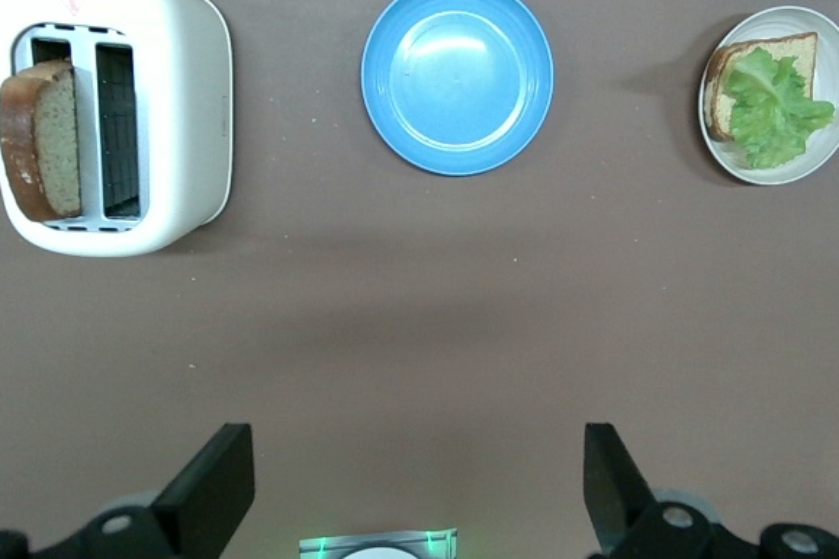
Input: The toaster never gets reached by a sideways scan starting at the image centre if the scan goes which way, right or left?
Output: right
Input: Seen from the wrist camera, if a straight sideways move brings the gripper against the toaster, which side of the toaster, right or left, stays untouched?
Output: left
